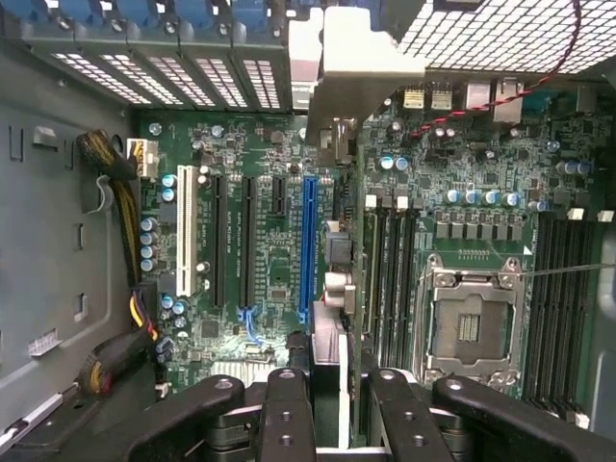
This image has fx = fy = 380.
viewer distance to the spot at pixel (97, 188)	21.7 cm
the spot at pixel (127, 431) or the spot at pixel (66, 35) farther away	the spot at pixel (66, 35)
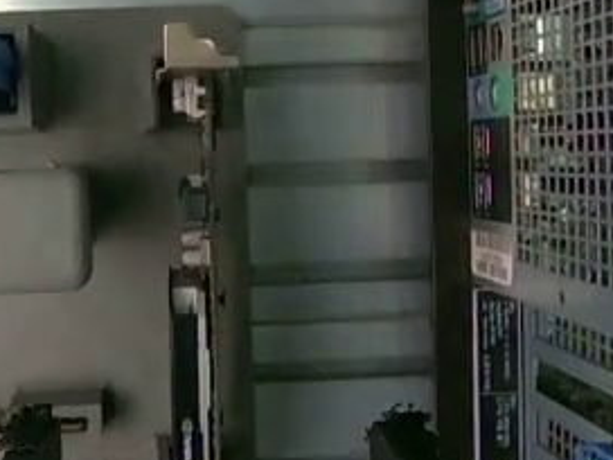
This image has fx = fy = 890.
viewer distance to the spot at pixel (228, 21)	34.5 cm
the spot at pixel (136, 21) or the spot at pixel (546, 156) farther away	the spot at pixel (136, 21)
